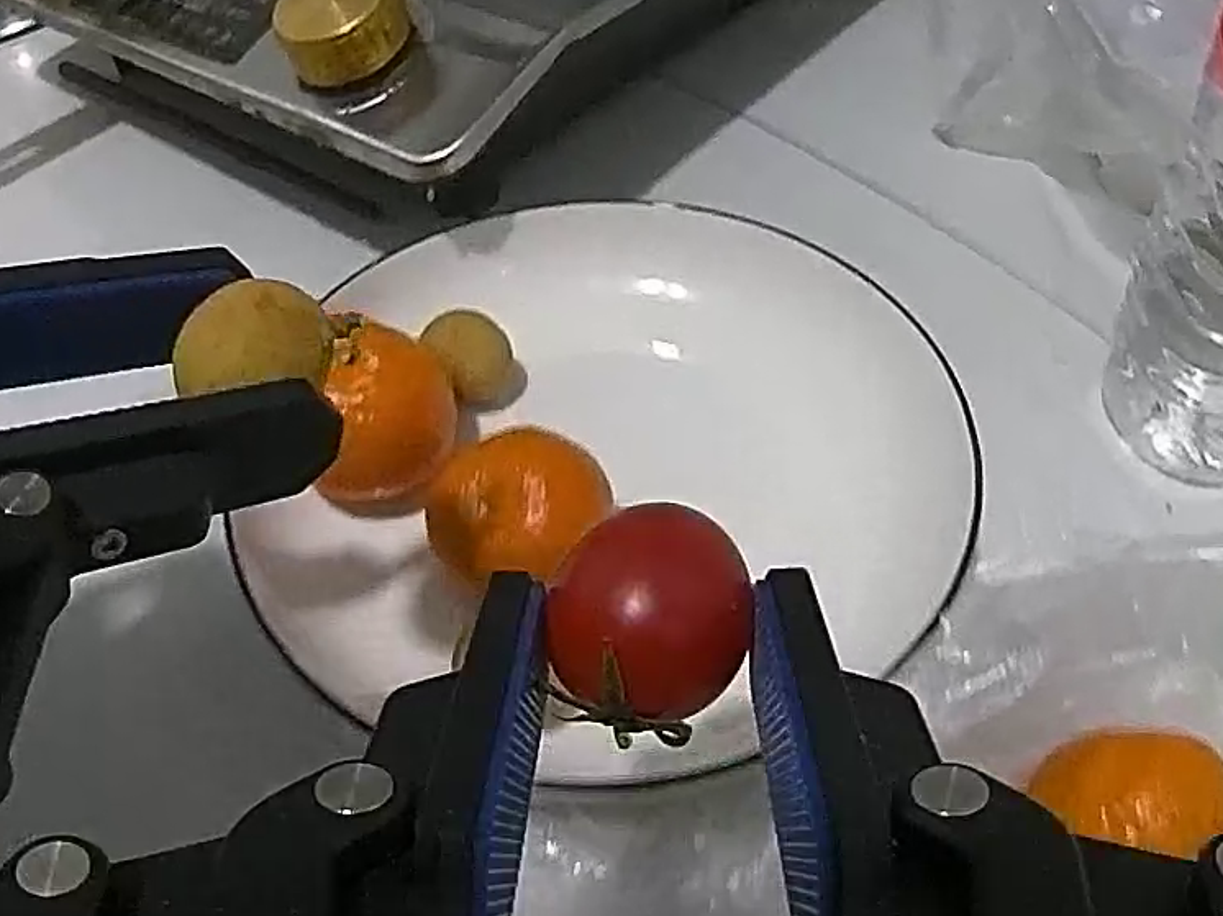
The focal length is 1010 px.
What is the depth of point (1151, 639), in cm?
18.2
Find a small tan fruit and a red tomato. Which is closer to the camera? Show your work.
Small tan fruit: at (481, 349), depth ≈ 25.8 cm
Red tomato: at (650, 607), depth ≈ 11.1 cm
Depths: 11.1 < 25.8
Closer to the camera: red tomato
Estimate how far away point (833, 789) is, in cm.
8.0
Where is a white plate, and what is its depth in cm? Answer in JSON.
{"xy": [792, 310], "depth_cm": 27.8}
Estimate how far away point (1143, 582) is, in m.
0.181
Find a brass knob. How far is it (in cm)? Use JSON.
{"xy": [340, 22], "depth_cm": 26.4}
